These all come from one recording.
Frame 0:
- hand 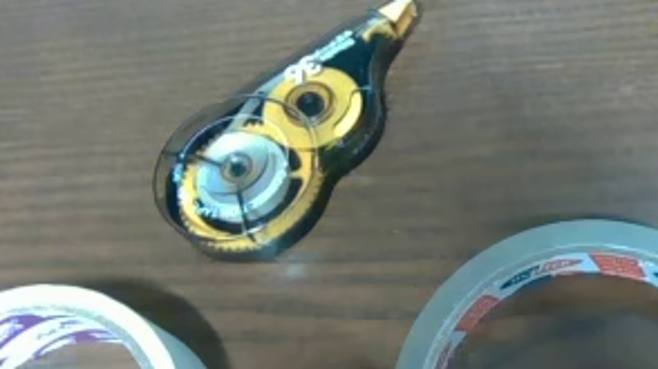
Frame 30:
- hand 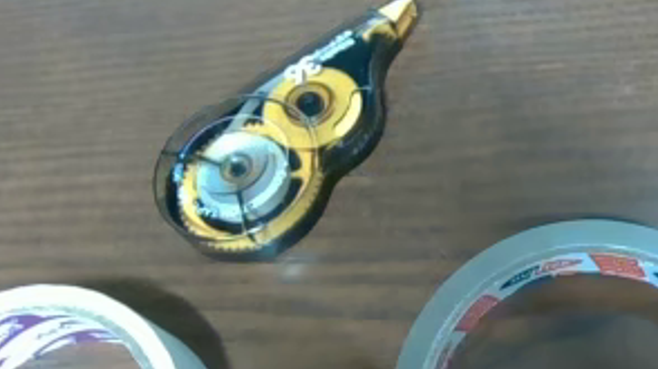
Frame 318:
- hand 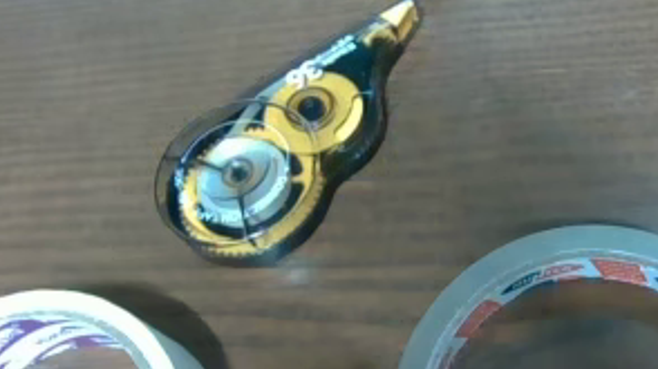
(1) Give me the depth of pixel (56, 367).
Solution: approximately 21.2 centimetres
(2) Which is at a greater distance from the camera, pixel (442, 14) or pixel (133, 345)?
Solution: pixel (442, 14)
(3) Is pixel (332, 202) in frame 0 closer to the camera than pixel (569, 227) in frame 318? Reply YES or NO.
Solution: NO
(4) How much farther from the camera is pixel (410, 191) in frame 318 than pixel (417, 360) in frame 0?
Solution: 3.6 centimetres
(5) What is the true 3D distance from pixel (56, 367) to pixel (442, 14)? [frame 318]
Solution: approximately 15.4 centimetres
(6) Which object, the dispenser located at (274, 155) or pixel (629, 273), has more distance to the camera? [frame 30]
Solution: the dispenser located at (274, 155)
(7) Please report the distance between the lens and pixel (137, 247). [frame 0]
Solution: approximately 22.4 centimetres
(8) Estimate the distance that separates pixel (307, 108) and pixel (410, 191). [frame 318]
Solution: approximately 3.9 centimetres
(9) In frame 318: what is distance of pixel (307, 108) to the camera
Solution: approximately 21.8 centimetres
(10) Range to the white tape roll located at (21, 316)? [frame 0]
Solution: approximately 19.8 centimetres
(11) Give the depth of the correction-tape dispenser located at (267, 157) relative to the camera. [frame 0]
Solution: approximately 21.3 centimetres
